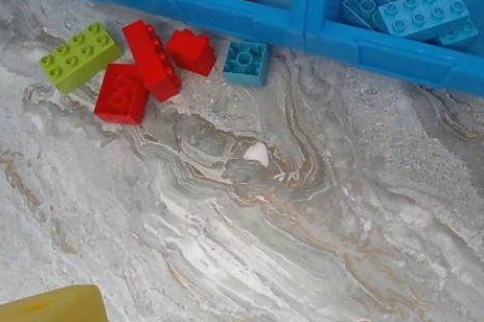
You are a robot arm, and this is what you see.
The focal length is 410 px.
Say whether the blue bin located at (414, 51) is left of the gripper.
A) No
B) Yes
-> A
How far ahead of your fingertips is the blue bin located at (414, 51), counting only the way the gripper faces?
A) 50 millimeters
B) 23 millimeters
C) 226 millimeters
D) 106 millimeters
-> C
